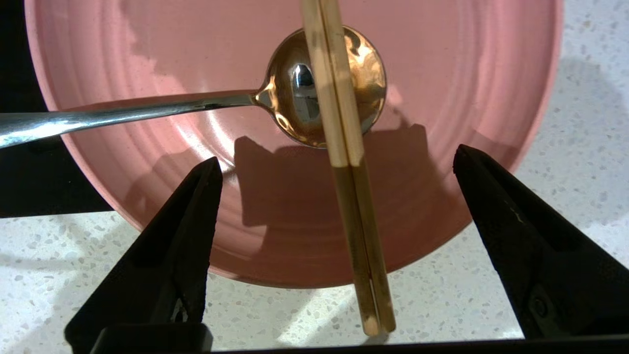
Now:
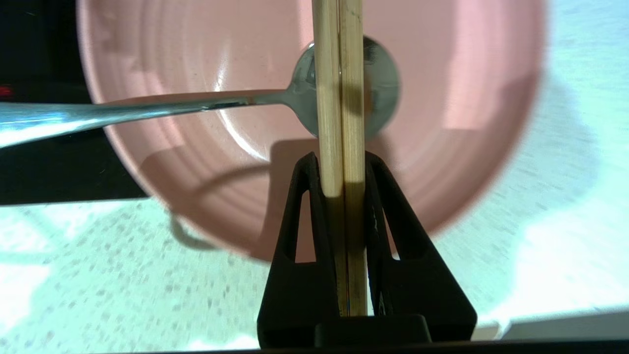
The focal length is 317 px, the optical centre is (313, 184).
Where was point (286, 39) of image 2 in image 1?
[261, 35]
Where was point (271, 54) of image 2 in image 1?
[245, 51]
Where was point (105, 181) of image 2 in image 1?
[73, 193]
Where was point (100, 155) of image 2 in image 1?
[66, 165]
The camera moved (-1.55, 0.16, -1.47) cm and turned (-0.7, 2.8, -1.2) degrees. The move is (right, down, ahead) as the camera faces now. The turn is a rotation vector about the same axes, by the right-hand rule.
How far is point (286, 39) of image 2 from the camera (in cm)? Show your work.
Same point in image 1: (261, 35)
Lens distortion: small
Without the rotation = (261, 35) rotated by (0.7, -2.8, 1.2) degrees = (248, 28)
Disparity in x = 248 − 286 = -38 px
Pixels from centre = 248 − 313 = -65 px
Depth = (focal length × move right − pixels from centre × move ahead) ÷ disparity = (317 × (-1.55) − (-65) × (-1.47)) ÷ (-38) = (-491.35 − 95.55) ÷ (-38) = -586.9 ÷ (-38) = 15.4 cm
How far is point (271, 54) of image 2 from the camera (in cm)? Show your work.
Same point in image 1: (245, 51)
Lens distortion: small
Without the rotation = (245, 51) rotated by (0.7, -2.8, 1.2) degrees = (231, 43)
Disparity in x = 231 − 271 = -40 px
Pixels from centre = 231 − 313 = -82 px
Depth = (focal length × move right − pixels from centre × move ahead) ÷ disparity = (317 × (-1.55) − (-82) × (-1.47)) ÷ (-40) = (-491.35 − 120.54) ÷ (-40) = -611.89 ÷ (-40) = 15.3 cm
